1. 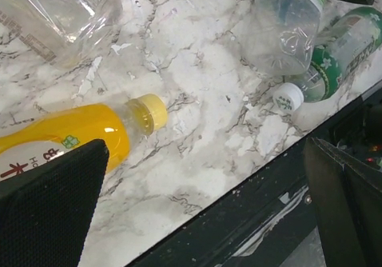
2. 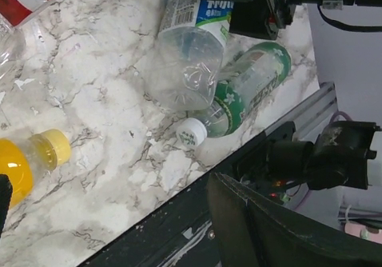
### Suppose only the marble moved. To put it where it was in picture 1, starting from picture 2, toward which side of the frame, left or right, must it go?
Right

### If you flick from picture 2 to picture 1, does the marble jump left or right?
Right

